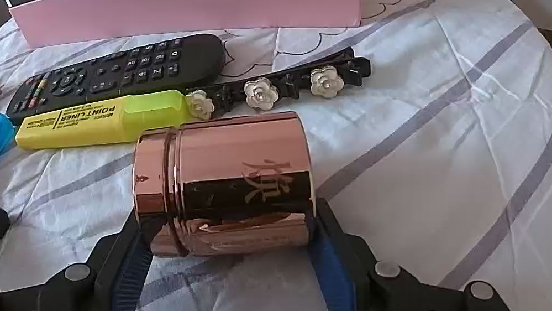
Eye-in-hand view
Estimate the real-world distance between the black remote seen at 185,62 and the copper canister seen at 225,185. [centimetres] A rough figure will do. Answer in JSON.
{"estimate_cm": 10}
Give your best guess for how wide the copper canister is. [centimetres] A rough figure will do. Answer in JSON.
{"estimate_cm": 5}
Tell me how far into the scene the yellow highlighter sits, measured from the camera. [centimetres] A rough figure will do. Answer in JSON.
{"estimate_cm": 16}
